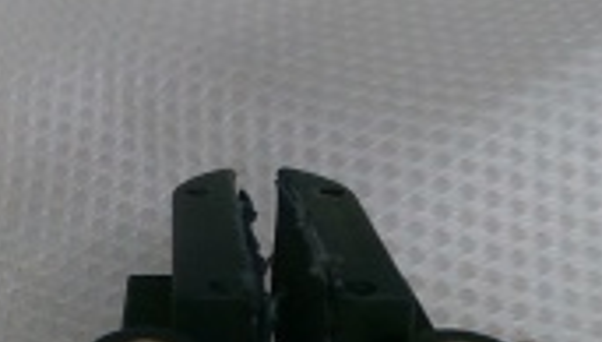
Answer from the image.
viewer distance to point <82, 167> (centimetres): 14.1
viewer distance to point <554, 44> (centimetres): 15.3
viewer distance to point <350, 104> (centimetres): 14.9
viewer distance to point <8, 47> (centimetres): 15.3
